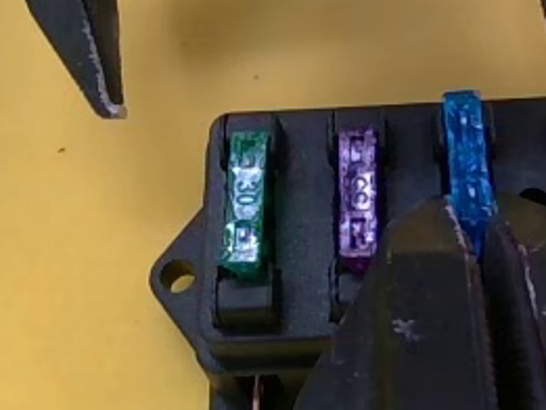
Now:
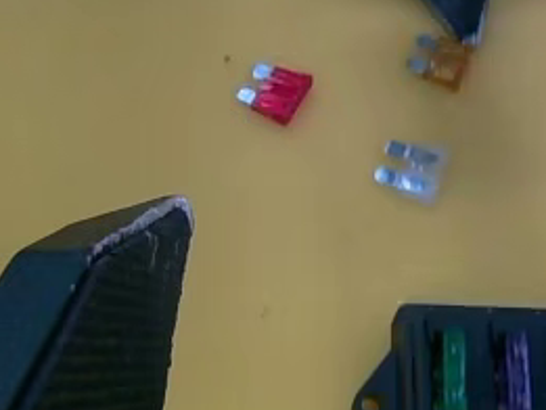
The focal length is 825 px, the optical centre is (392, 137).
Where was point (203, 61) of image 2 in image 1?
out of view
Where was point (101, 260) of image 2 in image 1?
on the gripper
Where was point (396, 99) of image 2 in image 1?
out of view
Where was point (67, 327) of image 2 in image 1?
on the gripper
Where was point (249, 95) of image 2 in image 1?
out of view
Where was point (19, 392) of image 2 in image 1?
on the gripper
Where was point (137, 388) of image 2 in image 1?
on the gripper
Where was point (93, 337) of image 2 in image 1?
on the gripper
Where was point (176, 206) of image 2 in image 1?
on the gripper
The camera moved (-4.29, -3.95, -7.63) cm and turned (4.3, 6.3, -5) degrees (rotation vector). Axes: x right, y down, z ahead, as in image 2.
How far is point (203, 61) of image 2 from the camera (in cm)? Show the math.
Same point in image 1: out of view, so can't triangulate
Depth ≈ 25.3 cm
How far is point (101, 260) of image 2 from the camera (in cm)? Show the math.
Same point in image 1: it moves with the camera, so can't triangulate
Depth ≈ 7.5 cm
